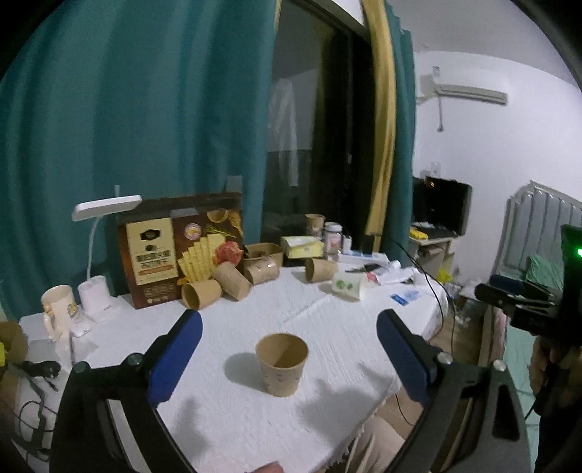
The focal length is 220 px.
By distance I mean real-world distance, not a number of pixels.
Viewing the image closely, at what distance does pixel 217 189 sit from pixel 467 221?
83.66 inches

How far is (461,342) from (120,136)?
2306mm

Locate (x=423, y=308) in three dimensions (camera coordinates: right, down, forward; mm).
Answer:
(368, 164, 513)

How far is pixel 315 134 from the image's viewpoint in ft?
4.448

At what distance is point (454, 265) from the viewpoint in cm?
175.9

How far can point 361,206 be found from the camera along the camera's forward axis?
4.129 ft

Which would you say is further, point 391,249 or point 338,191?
point 338,191

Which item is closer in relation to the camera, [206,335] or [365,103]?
[206,335]

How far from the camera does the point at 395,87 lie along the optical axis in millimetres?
960

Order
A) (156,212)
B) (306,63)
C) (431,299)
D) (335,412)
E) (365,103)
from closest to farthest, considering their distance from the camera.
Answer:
(335,412), (156,212), (431,299), (365,103), (306,63)

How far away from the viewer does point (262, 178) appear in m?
0.683

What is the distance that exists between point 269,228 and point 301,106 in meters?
0.913

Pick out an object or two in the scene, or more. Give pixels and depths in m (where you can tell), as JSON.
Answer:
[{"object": "white cup", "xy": [349, 286], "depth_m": 0.555}, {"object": "desk lamp", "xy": [95, 297]}, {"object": "snack box", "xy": [181, 250], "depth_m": 0.503}, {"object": "white tablecloth", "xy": [327, 320], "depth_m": 0.487}, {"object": "brown paper cup", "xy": [280, 364]}]

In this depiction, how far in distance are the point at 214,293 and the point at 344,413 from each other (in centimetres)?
39.1

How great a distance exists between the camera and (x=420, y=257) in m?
1.290

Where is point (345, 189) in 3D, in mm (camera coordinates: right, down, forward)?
(348, -359, 1300)

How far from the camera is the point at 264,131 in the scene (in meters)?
0.613

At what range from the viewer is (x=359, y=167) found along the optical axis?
1235 millimetres
